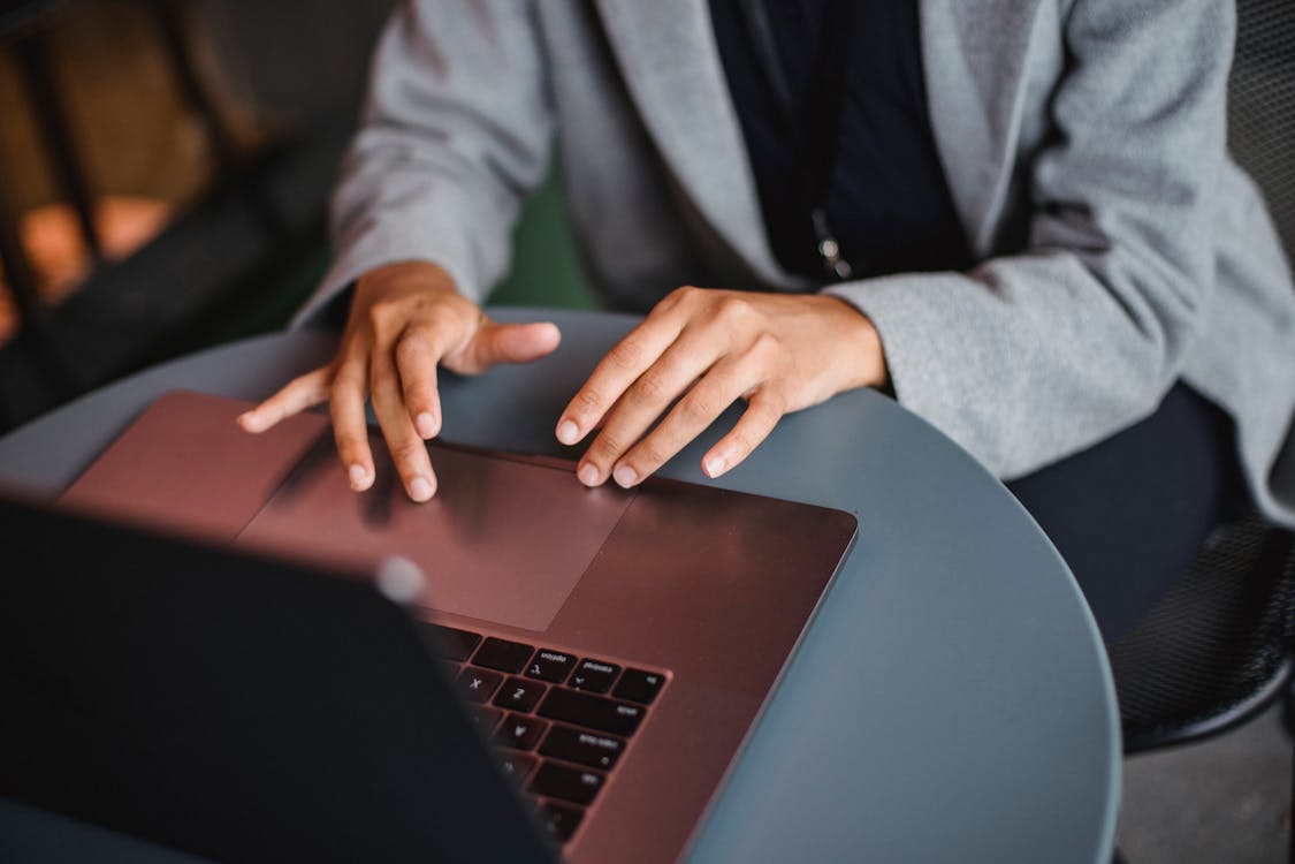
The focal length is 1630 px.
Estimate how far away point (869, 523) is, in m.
0.739
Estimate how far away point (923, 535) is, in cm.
73.0
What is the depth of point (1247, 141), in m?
0.934
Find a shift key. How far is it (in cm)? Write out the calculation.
Location: (592, 711)
Opposite edges: (540, 703), (641, 719)
Apparent size = √((641 - 540)² + (719 - 703)²) = 102 px
Real size ≈ 4.1 cm
Distance = focal length · real size / apparent size = 1630 · 4.1 / 102 = 65.5 cm
